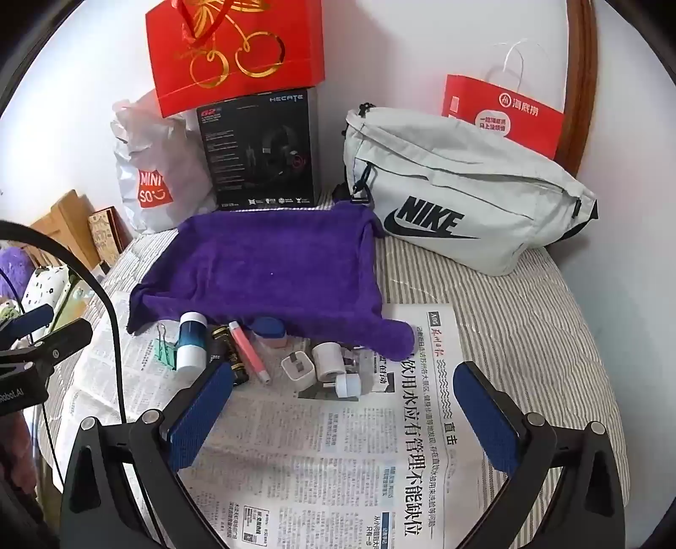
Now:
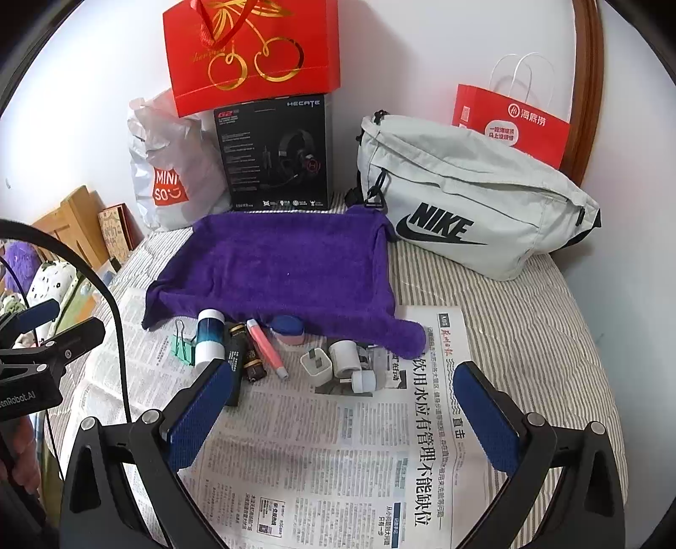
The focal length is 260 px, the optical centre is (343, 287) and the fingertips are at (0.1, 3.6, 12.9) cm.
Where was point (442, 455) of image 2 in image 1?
[432, 462]
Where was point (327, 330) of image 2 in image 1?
[311, 332]
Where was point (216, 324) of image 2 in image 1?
[197, 327]
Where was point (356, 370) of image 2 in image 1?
[340, 374]
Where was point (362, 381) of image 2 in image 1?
[347, 385]
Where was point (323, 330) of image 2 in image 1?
[307, 332]
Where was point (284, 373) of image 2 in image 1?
[266, 377]
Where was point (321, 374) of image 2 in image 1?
[303, 378]
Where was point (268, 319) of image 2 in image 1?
[250, 321]
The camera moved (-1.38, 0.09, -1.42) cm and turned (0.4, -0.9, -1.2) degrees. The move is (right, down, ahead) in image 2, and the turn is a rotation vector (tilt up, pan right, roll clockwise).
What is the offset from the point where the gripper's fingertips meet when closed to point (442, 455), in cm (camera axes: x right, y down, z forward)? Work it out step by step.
Same point in image 1: (432, 462)
Lens distortion: too large to triangulate
Estimated depth ≈ 19.0 cm
Right of the camera ≈ 9.0 cm
Down from the camera ≈ 15.3 cm
Offset = (right, down, depth) − fingertips = (9.0, 15.3, 19.0) − (0.1, 3.6, 12.9) = (8.9, 11.7, 6.1) cm
If I closed now, would that point be between the fingertips? no
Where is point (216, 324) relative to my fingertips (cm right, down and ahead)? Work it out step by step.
Same point in image 1: (197, 327)
Lens distortion: too large to triangulate
Estimated depth ≈ 27.8 cm
Right of the camera ≈ -15.1 cm
Down from the camera ≈ 4.3 cm
Offset = (right, down, depth) − fingertips = (-15.1, 4.3, 27.8) − (0.1, 3.6, 12.9) = (-15.2, 0.7, 14.9) cm
If I closed now, would that point be between the fingertips? no
